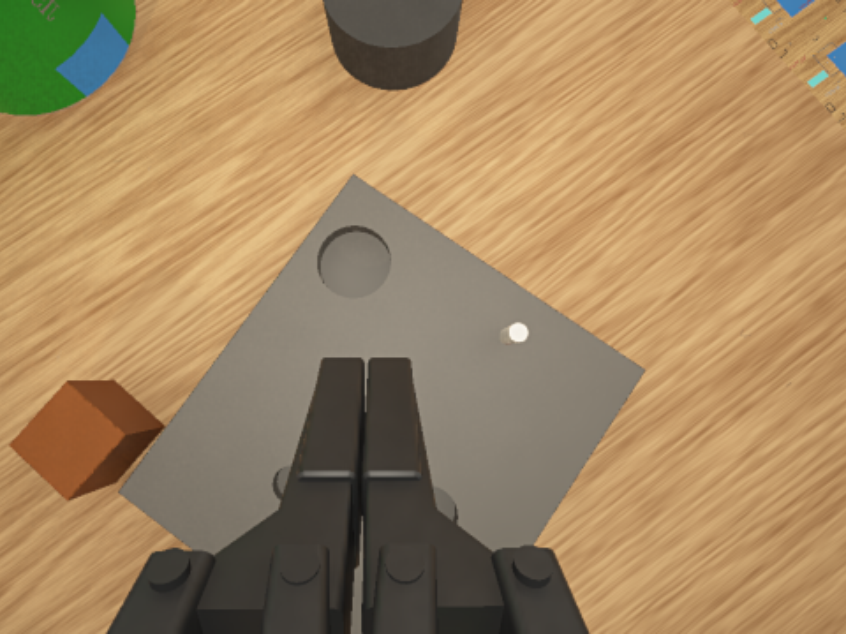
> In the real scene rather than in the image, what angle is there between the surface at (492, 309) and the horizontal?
0 deg
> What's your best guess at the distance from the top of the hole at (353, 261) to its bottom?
0.3 in
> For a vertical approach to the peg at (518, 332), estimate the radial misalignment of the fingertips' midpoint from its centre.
1.7 in
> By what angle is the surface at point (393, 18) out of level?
0 deg
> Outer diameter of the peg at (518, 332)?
0.2 in
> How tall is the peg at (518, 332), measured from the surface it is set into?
0.5 in
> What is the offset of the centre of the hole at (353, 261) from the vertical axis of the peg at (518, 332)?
2.1 in
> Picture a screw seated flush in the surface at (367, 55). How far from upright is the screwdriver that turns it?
90 deg
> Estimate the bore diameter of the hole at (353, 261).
0.9 in
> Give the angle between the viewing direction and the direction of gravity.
7 deg
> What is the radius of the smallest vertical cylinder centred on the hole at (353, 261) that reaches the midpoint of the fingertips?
1.6 in
